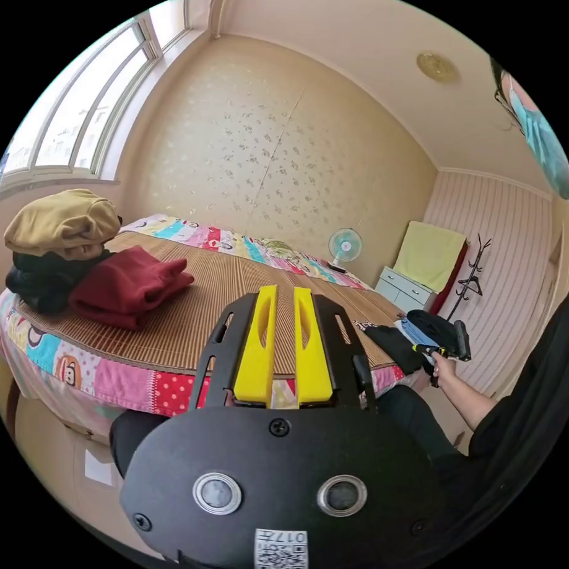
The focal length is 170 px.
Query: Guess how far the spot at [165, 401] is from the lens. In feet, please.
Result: Its depth is about 0.8 feet.
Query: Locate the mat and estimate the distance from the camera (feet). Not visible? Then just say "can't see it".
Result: [192, 310], 1.7 feet
